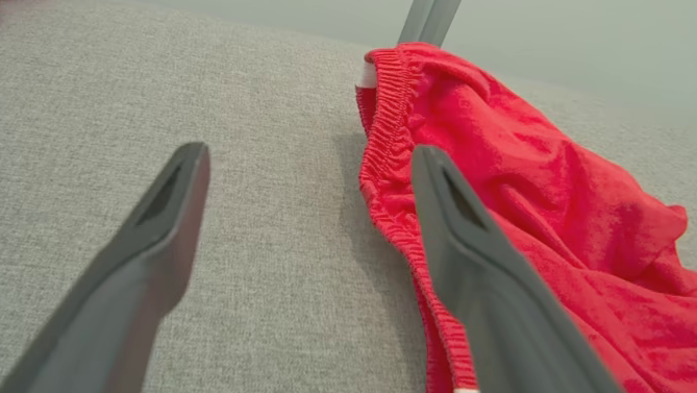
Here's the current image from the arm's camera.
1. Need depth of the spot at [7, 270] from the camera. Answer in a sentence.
The range from the camera to the spot at [7, 270] is 7.1 in.
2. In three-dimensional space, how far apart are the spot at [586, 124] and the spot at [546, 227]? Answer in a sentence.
Going straight from the spot at [586, 124] to the spot at [546, 227] covers 9.0 in.
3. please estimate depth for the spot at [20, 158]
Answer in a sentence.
The spot at [20, 158] sits 8.6 in from the camera.
